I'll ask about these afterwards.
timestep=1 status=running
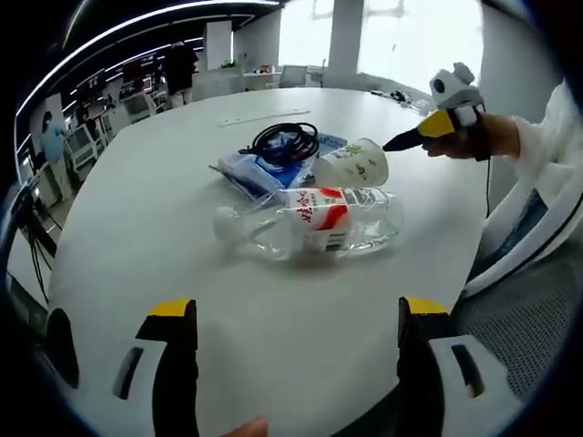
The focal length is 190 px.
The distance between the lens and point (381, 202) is 16.9 cm.
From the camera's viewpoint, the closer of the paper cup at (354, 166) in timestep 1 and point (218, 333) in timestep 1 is point (218, 333) in timestep 1.
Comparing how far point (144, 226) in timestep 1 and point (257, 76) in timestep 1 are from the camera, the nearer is point (144, 226) in timestep 1.
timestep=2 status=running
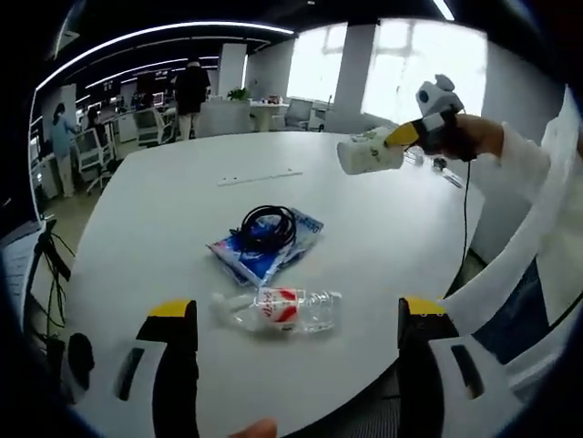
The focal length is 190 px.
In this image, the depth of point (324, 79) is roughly 298.3 cm.
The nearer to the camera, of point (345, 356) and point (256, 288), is point (345, 356).
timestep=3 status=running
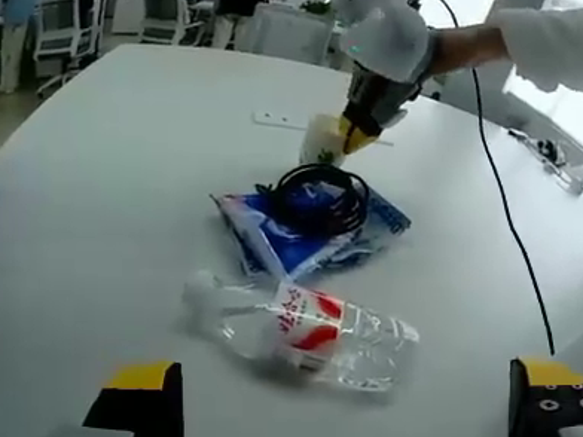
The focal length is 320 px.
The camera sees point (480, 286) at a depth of 33.7 cm.
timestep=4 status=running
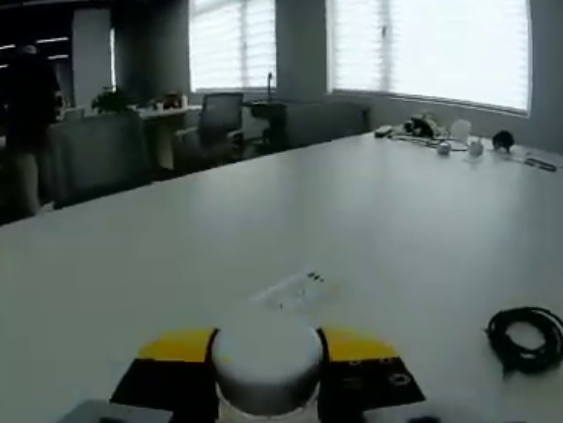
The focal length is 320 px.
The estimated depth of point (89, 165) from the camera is 122.6 cm.
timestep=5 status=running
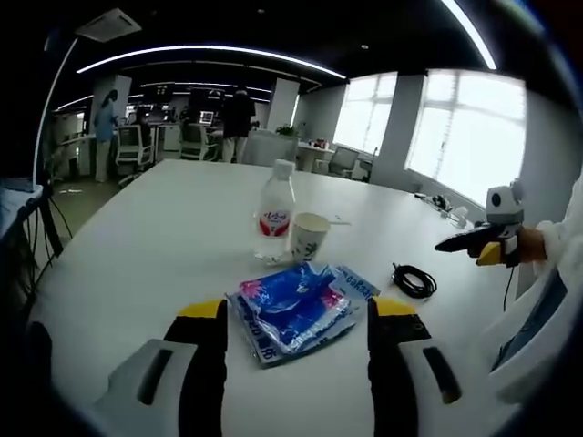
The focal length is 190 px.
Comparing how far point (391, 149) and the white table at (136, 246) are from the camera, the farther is point (391, 149).
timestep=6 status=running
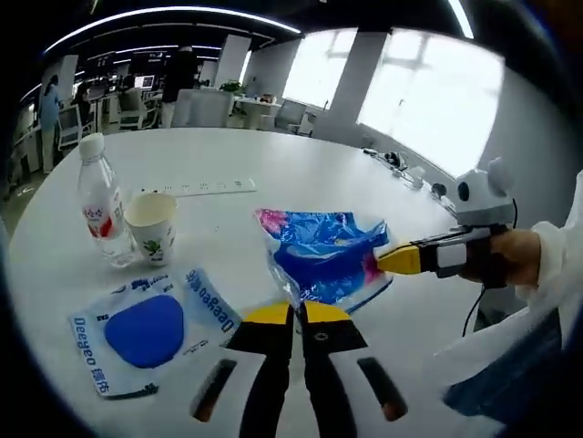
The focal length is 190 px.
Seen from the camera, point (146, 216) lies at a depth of 18.2 cm.
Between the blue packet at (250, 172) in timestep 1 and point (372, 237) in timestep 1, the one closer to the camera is point (372, 237) in timestep 1.
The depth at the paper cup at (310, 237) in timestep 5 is 31.2 cm.
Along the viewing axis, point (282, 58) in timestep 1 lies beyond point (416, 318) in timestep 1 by 324.4 cm.
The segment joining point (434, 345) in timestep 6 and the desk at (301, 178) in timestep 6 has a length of 53.6 cm.
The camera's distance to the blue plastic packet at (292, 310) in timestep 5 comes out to 20.5 cm.
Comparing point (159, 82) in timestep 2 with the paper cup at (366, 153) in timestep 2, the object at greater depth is point (159, 82) in timestep 2.
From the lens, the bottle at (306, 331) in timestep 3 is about 19.2 cm away.
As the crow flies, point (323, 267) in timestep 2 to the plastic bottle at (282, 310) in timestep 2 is 14.7 cm.
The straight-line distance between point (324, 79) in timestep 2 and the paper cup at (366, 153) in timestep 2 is 378.4 cm.
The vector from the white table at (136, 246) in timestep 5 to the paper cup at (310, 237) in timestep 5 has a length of 32.7 cm.
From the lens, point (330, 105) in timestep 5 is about 461.0 cm away.
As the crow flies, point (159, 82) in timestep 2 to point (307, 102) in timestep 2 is 261.9 cm.
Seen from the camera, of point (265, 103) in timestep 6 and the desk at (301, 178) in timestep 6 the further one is point (265, 103) in timestep 6.
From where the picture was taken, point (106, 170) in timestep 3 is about 35.0 cm away.
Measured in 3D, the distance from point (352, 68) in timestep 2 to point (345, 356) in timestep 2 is 344.2 cm.
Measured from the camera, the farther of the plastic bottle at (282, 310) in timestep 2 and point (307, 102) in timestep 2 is point (307, 102) in timestep 2.
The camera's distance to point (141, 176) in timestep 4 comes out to 136.8 cm.
